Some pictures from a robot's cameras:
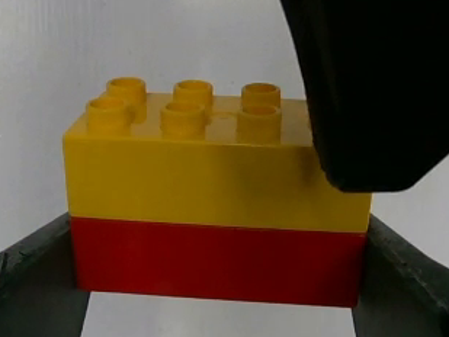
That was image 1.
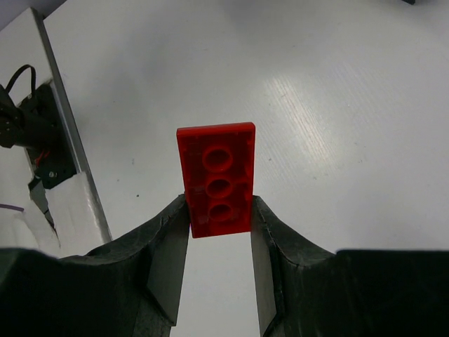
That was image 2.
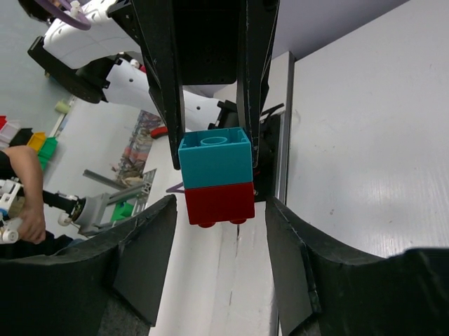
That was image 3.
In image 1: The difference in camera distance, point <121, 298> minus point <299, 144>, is 23.6 cm.
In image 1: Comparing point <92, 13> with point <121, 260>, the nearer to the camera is point <121, 260>.
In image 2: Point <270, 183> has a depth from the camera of 37.1 cm.
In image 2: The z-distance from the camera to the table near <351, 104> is 35.2 cm.
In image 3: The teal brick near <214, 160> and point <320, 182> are 37.5 cm apart.
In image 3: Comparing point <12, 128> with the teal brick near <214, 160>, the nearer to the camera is the teal brick near <214, 160>.
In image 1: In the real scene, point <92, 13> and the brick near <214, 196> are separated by 23.9 cm, point to point.
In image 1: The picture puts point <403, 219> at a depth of 38.8 cm.
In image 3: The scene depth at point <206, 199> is 12.8 cm.
